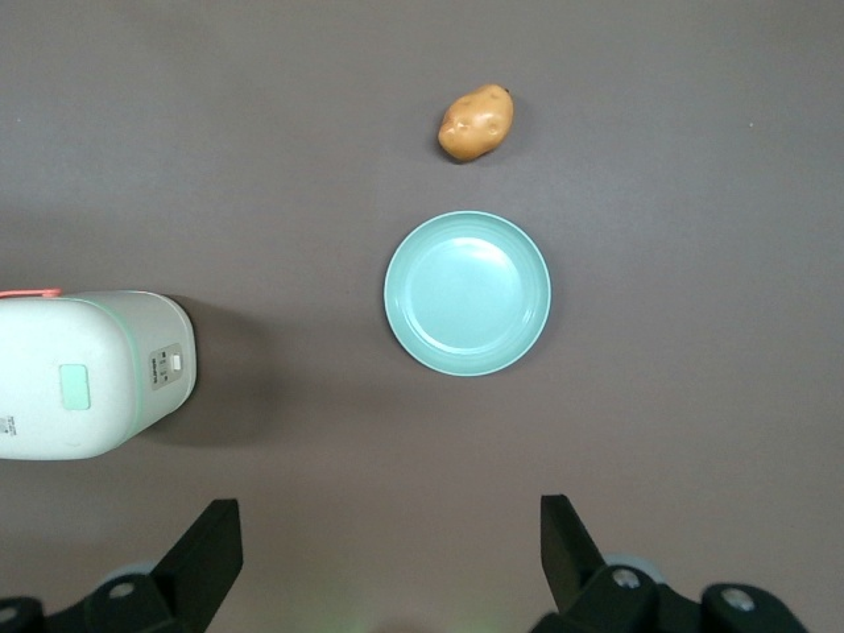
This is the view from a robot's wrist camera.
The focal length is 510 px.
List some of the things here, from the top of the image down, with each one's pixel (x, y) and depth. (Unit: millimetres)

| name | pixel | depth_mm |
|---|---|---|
| brown potato | [479, 120] | 555 |
| turquoise plate | [468, 293] | 623 |

